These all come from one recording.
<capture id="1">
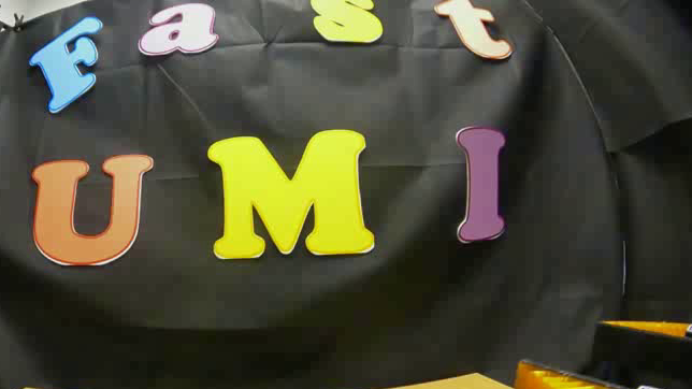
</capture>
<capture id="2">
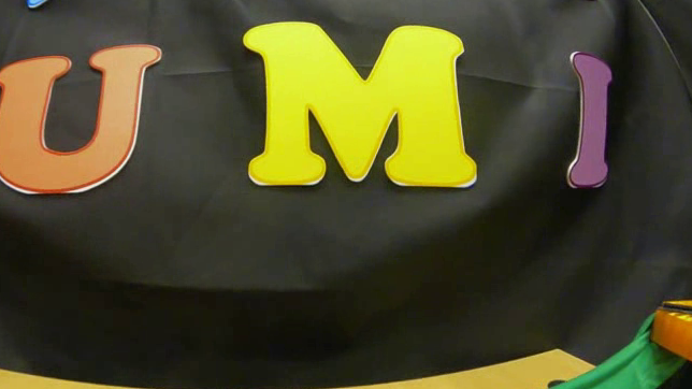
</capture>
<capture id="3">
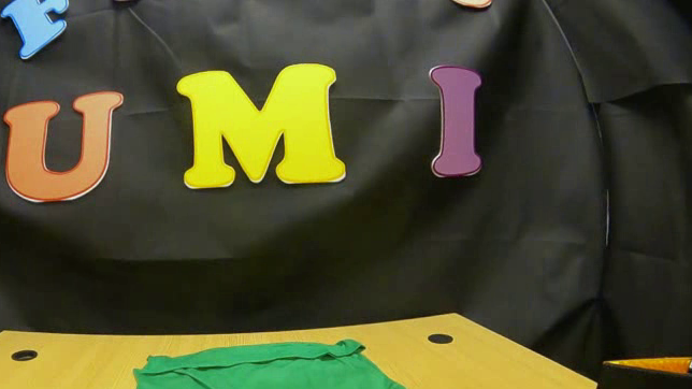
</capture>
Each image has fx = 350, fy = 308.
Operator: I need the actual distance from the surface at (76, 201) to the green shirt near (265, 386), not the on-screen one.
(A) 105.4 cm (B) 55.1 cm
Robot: B
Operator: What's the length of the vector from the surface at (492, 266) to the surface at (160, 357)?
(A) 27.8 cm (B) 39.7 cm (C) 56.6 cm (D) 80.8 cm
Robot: D
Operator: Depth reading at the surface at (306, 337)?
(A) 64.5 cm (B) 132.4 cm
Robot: A
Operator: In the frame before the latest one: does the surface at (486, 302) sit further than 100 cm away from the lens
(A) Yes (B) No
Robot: B
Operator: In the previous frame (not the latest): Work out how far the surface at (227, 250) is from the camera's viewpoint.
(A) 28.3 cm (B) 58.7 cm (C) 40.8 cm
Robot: C
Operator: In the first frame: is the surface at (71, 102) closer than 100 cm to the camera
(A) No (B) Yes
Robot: B
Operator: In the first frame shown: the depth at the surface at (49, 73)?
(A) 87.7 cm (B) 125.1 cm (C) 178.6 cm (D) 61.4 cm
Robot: D
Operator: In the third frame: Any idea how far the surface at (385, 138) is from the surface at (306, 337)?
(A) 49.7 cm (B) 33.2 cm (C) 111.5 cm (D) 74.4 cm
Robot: A
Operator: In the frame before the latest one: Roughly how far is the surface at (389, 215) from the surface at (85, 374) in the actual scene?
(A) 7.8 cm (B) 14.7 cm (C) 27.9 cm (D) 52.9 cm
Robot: D
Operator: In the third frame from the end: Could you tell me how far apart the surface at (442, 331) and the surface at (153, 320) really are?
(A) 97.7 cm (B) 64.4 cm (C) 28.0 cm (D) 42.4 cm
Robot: B
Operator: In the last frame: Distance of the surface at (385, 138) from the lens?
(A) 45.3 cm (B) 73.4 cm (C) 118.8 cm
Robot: B
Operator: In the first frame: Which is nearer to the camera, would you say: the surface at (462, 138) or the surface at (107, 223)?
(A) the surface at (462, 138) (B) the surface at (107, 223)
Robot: B
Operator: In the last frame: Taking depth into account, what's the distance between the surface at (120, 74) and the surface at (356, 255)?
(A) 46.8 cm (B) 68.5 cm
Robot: B
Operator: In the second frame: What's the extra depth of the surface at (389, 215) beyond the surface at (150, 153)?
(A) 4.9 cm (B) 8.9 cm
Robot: B
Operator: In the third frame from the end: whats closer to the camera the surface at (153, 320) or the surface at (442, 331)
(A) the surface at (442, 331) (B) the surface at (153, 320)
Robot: B
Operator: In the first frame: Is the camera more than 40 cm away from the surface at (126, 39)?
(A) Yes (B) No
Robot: A
